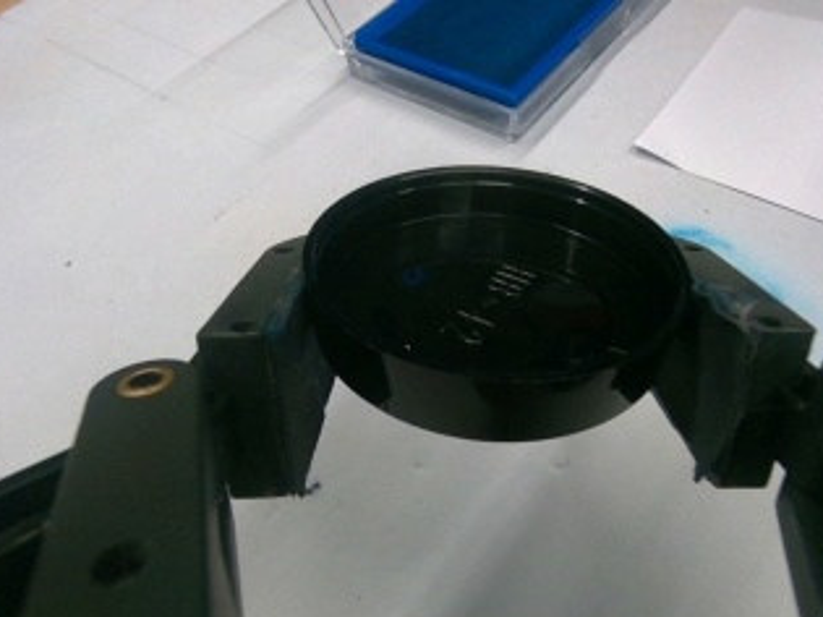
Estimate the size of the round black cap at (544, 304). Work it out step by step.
Actual span ≈ 5.5 cm
Opposite edges: (306, 304), (688, 304)
Span in pixels = 688 - 306 = 382 px
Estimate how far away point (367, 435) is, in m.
0.15
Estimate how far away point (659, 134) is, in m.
0.21
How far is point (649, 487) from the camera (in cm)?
14.1
